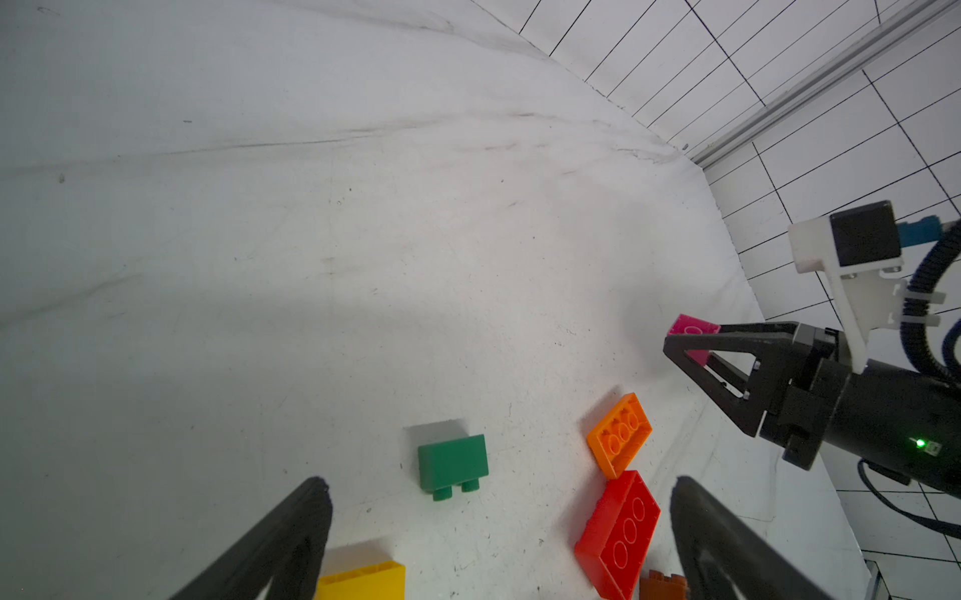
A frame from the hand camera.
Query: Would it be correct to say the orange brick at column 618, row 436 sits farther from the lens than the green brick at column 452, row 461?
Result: yes
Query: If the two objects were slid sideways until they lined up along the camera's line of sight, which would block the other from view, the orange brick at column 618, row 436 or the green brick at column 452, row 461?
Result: the green brick
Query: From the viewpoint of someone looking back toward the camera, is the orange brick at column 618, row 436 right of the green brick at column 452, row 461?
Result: no
